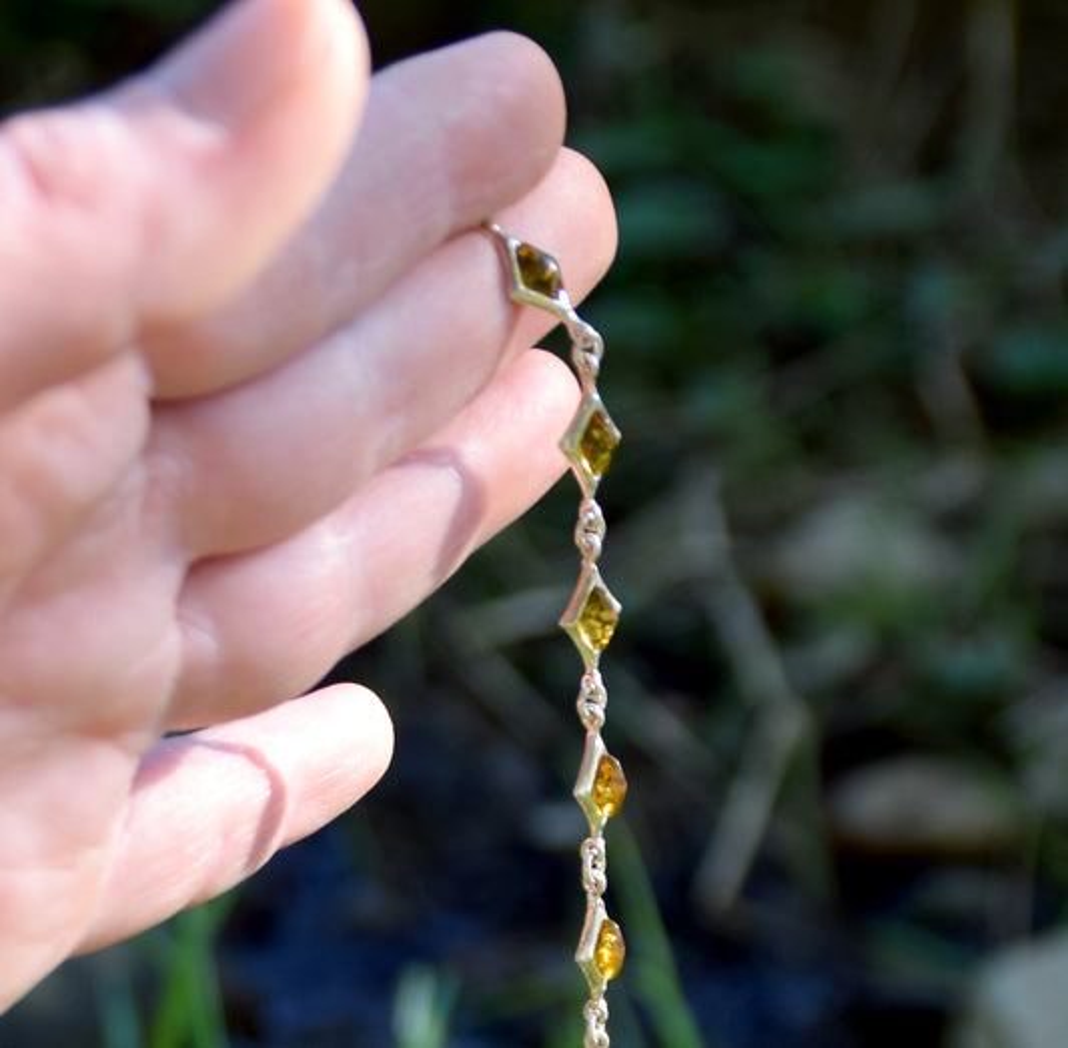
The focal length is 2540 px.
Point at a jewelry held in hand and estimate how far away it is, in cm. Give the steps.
Location: (582, 614)
Edge pixels: (546, 253), (606, 1046)
Span in pixels = √((606 - 546)² + (1046 - 253)²) = 795 px
Real span ≈ 11.4 cm
Depth = focal length × real span / span in pixels = 2540 × 11.4 / 795 = 36.4 cm
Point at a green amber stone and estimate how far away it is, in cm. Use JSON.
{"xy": [598, 443], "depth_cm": 35.8}
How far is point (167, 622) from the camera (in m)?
0.340
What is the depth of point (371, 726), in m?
0.385
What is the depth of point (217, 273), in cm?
30.8
